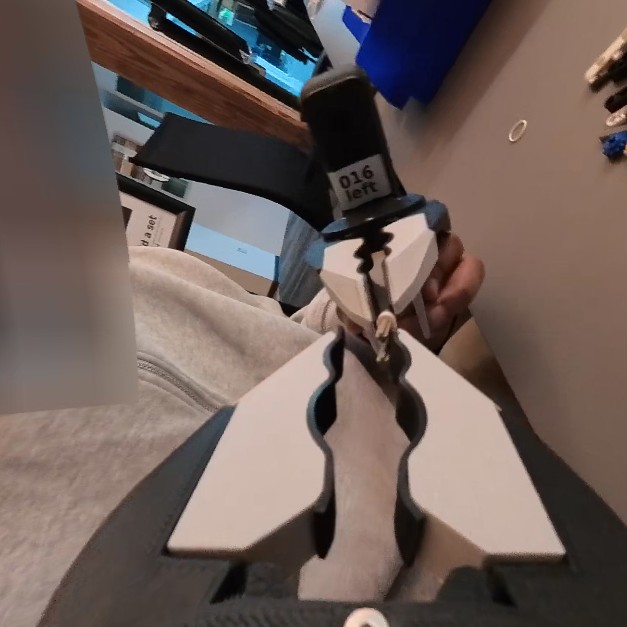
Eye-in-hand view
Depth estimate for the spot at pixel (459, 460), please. 7.3 centimeters
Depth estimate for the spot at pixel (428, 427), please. 8.3 centimeters
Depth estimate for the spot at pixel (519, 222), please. 27.9 centimeters
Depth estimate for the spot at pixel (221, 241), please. 455.4 centimeters
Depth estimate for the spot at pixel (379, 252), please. 24.7 centimeters
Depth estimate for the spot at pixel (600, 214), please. 21.7 centimeters
